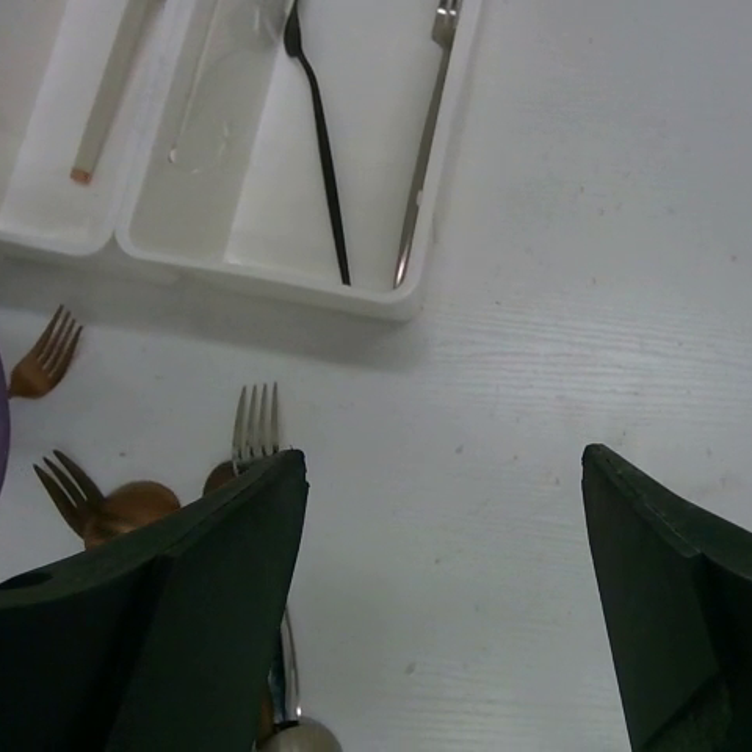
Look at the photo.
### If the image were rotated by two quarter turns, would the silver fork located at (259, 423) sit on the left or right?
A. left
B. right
B

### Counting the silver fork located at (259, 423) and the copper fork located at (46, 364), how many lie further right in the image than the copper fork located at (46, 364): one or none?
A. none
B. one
B

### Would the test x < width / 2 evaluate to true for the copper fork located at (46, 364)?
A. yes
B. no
A

